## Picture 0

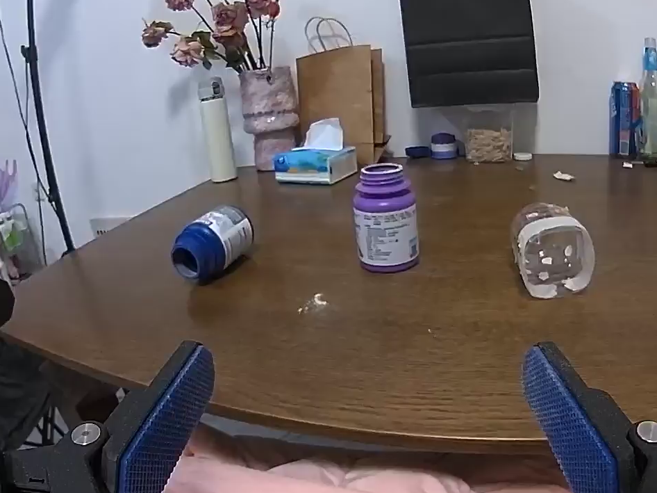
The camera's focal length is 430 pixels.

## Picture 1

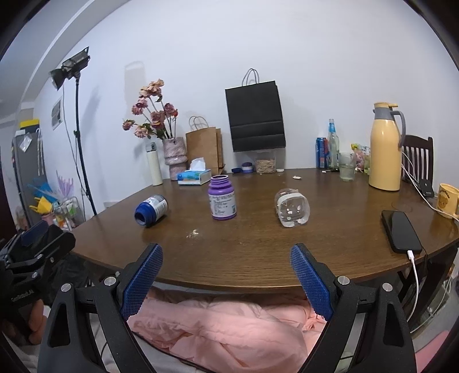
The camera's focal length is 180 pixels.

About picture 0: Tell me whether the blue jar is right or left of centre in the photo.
Left.

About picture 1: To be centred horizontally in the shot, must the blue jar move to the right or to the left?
Right.

